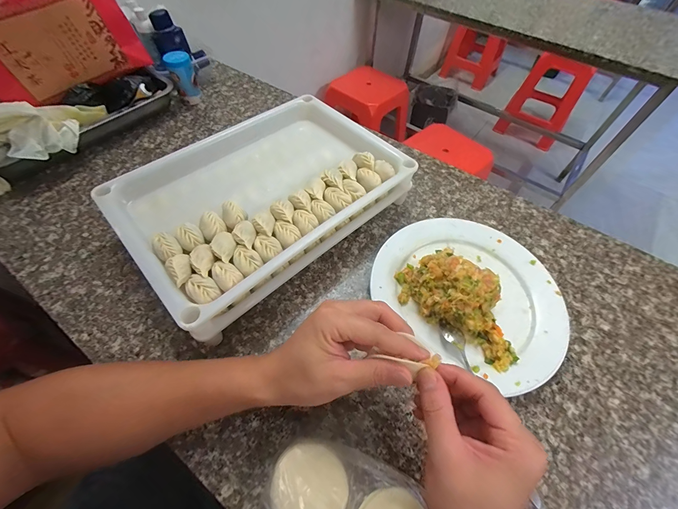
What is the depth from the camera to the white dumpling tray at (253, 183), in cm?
43.4
